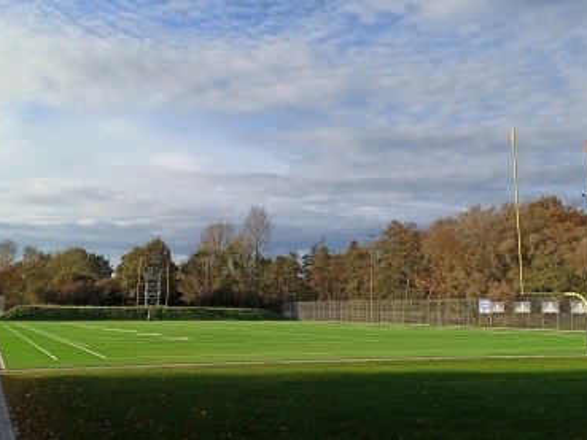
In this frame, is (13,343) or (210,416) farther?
(13,343)

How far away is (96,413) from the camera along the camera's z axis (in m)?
11.8

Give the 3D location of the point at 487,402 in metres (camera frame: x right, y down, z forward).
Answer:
(3.24, 3.06, 12.30)

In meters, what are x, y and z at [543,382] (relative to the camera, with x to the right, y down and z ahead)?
(5.35, 3.48, 15.71)

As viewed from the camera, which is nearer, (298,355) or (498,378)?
(498,378)

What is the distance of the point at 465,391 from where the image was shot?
14.0 m

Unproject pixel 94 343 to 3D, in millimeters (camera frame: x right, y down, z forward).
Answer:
(-9405, 5886, 35912)

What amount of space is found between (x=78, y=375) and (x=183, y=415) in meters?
8.49

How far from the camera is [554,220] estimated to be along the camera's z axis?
77.7m

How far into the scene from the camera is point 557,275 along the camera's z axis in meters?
63.2

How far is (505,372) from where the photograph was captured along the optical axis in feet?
59.8

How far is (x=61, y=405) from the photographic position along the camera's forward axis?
12938mm

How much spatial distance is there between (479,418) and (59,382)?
413 inches

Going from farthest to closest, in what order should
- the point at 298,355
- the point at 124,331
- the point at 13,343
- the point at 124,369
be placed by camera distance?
the point at 124,331
the point at 13,343
the point at 298,355
the point at 124,369

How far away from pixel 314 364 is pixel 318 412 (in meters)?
10.4

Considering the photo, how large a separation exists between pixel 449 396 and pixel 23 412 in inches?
288

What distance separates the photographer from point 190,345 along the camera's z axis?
1348 inches

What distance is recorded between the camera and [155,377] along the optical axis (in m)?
18.1

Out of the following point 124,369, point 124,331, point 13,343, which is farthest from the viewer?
point 124,331

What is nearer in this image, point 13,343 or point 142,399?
point 142,399

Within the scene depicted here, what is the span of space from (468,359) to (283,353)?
790 centimetres

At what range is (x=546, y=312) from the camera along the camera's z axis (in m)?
57.1

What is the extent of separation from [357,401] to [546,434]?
420 cm
